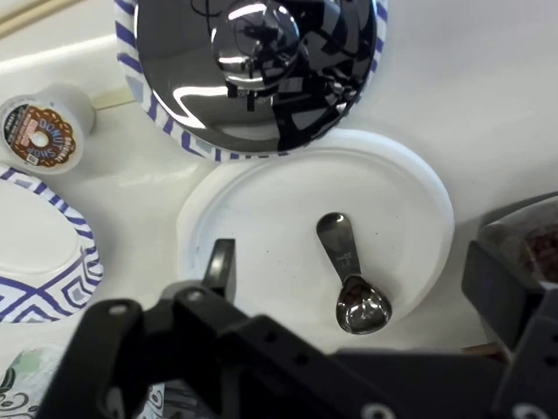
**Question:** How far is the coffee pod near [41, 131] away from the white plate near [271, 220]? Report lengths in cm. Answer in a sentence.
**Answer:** Going straight from the coffee pod near [41, 131] to the white plate near [271, 220] covers 17.4 cm.

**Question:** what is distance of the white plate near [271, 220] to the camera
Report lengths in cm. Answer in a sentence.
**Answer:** From where the picture was taken, the white plate near [271, 220] is about 34.4 cm away.

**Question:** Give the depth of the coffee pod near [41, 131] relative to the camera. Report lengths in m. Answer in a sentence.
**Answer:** The coffee pod near [41, 131] appears at a camera distance of 0.251 m.

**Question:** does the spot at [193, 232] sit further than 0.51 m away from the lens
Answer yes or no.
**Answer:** no

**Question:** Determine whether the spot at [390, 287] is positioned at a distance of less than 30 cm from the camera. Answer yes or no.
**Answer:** no

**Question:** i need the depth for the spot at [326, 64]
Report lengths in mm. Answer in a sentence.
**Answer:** The camera sees the spot at [326, 64] at a depth of 241 mm.

